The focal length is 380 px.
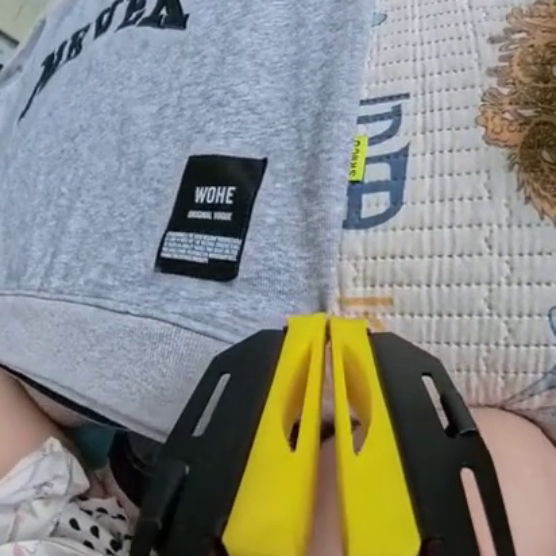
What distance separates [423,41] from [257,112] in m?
0.120

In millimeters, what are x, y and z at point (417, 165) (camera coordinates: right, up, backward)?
(75, 63, -196)

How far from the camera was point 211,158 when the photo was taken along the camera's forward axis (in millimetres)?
252

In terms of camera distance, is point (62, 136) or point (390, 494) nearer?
point (390, 494)

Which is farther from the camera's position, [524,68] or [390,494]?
[524,68]

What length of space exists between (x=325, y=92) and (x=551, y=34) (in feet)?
0.495

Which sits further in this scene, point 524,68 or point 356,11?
point 356,11

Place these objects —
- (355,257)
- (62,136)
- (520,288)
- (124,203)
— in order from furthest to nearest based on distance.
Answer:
(62,136), (124,203), (355,257), (520,288)

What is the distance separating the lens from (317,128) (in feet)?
0.747

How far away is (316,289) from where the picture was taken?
0.210 meters

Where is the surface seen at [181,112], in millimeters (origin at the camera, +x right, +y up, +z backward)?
(-76, 127, -279)

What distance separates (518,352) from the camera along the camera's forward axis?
15.9cm

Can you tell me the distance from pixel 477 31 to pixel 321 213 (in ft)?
0.527

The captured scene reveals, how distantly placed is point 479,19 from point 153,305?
28.6cm

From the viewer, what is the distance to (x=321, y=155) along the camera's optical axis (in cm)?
22.2

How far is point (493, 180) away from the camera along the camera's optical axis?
174mm

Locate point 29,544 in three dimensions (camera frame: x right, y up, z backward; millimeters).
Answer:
(-262, -251, -277)

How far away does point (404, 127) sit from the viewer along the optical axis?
0.676ft

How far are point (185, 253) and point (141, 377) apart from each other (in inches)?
3.31

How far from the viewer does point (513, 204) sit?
0.167 metres

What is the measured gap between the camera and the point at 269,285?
0.716ft

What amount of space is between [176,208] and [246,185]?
53 millimetres

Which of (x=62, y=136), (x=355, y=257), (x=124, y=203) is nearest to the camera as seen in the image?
(x=355, y=257)
